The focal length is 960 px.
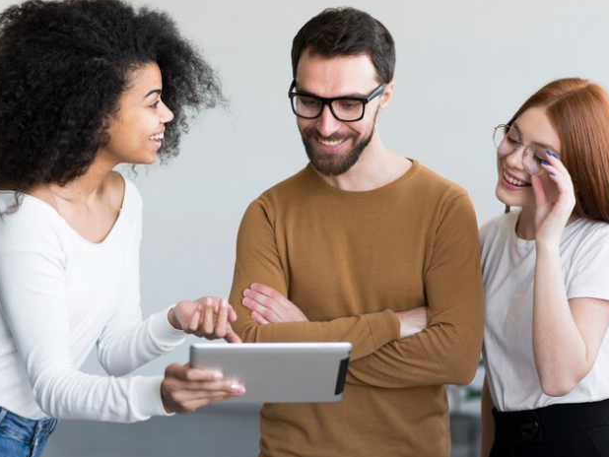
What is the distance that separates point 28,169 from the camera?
2049mm

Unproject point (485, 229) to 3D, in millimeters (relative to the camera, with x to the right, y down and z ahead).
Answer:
(465, 4, 2457)

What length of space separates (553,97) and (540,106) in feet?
0.11

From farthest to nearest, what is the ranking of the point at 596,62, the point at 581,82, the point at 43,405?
the point at 596,62
the point at 581,82
the point at 43,405

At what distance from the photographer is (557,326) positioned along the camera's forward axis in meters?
2.07

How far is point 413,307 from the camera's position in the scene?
233cm

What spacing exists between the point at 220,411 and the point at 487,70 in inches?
88.1

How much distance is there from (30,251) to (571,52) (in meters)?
3.46

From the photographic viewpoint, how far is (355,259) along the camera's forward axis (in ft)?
7.75

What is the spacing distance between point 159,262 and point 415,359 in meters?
3.11

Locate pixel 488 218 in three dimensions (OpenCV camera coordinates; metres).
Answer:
(0.92, -0.05, 4.78)

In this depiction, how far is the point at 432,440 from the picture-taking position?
2312 millimetres

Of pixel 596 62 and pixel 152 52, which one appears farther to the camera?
pixel 596 62

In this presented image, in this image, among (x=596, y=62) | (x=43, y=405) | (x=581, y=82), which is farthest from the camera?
(x=596, y=62)

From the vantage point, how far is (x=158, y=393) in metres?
1.87

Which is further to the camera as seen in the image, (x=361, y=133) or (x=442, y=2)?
(x=442, y=2)

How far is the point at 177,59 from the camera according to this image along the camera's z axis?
236cm

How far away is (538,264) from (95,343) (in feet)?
3.47

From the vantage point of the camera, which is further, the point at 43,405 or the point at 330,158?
the point at 330,158

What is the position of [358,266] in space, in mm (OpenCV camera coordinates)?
(132, 93, 2354)

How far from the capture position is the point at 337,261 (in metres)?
2.36

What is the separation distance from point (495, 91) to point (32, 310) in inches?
131

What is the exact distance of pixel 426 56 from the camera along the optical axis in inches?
189
